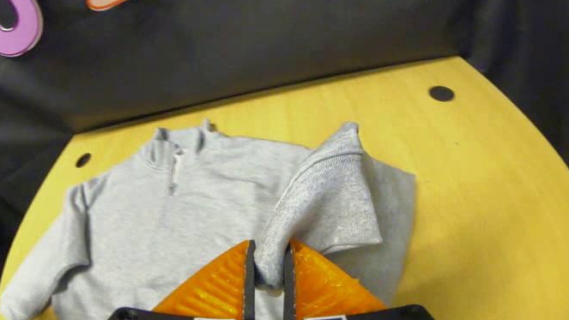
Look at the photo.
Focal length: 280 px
Is the surface at (418, 106) at a shallower depth than the surface at (99, 297)?
A: No
B: Yes
A
what is distance between the surface at (426, 189) and the surface at (285, 202)
A: 29 cm
B: 14 cm
A
What's the depth of the surface at (426, 189) in this frame?
A: 36 cm
B: 77 cm
C: 53 cm
A
Which is at less depth: the surface at (285, 202) or the surface at (235, 257)?
A: the surface at (235, 257)
B: the surface at (285, 202)
A
please estimate depth for the surface at (306, 25)
A: 98 cm
B: 48 cm
B
The surface at (192, 141) is how far from the camera?
A: 29 cm
B: 17 cm
C: 88 cm
D: 51 cm
D
How far is the surface at (235, 257) away from the surface at (418, 106)?
A: 77 cm
B: 49 cm
C: 31 cm
B
